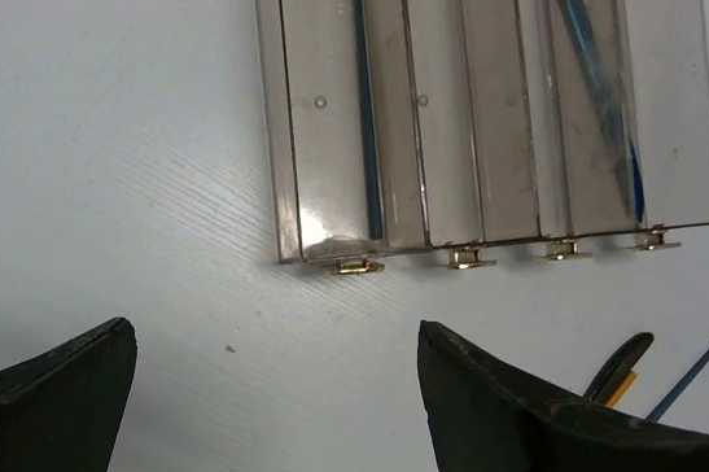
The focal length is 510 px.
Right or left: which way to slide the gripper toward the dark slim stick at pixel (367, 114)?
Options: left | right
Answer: right
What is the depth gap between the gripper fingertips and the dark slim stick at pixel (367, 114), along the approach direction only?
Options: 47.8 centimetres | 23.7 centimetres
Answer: 23.7 centimetres
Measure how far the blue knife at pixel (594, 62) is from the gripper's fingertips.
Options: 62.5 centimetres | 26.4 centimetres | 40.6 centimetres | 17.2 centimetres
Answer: 40.6 centimetres
